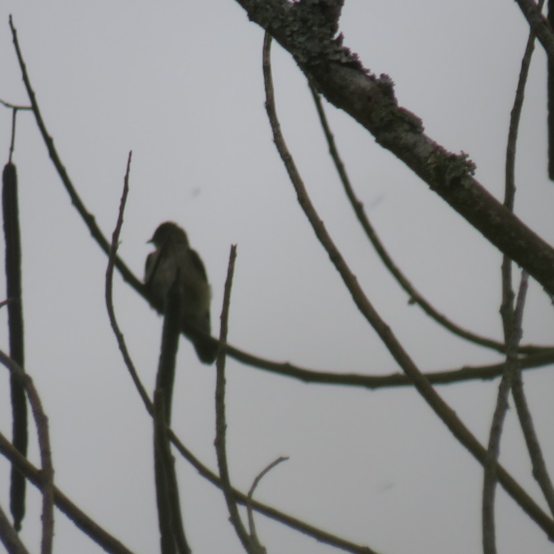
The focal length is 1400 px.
point-to-point distance the bare branch at (381, 323)–the long seed pod at (15, 334): 0.40 m
distance camera to the long seed pod at (15, 334): 1.50 m
the bare branch at (381, 323) depth (from camera): 1.38 m
estimated depth of the point at (276, 8): 1.27 m
